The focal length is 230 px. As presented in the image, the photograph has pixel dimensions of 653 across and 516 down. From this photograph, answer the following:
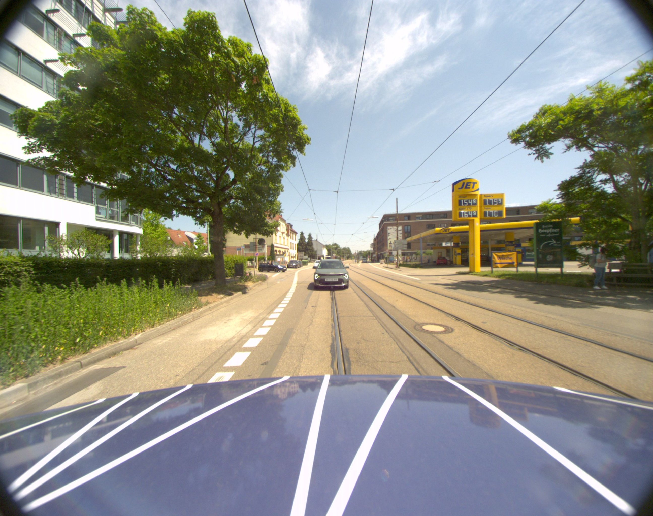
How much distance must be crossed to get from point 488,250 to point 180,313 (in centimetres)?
5831

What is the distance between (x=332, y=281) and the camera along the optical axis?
12.1 m

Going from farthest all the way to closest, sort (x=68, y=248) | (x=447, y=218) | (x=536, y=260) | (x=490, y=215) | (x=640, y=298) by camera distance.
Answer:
(x=447, y=218) → (x=490, y=215) → (x=68, y=248) → (x=536, y=260) → (x=640, y=298)

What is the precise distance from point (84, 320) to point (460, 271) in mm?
28230

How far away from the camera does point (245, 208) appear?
13.4m

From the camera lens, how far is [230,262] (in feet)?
65.4

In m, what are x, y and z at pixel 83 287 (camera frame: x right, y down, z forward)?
(-8.82, 0.95, 8.26)

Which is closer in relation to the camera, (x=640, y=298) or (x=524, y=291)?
(x=640, y=298)

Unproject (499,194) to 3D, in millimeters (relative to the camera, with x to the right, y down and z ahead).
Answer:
(14118, -5437, 18891)

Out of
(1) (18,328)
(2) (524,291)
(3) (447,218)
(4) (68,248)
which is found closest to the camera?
(1) (18,328)

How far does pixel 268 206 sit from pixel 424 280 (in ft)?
38.8

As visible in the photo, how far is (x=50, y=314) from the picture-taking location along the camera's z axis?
3.67 m

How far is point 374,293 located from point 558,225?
441 inches

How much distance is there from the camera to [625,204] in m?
12.4

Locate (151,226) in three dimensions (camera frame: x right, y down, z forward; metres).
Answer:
(-20.03, -3.84, 26.10)

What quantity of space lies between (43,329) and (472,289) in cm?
1457

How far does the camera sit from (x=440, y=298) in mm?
9361

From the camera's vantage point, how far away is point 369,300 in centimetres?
904

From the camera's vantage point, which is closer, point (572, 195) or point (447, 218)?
point (572, 195)

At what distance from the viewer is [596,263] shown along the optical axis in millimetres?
9693

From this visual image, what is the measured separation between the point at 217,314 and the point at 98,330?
345 cm

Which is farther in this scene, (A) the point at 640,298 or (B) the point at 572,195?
(B) the point at 572,195

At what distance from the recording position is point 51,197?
45.6 feet
